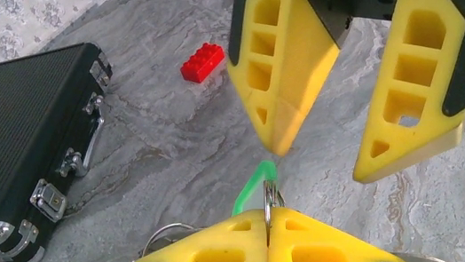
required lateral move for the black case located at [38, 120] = left
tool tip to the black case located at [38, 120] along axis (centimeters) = 25.6
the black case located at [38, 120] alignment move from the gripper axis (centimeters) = left: 24.5; down: 11.1
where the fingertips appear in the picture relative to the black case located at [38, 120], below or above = below
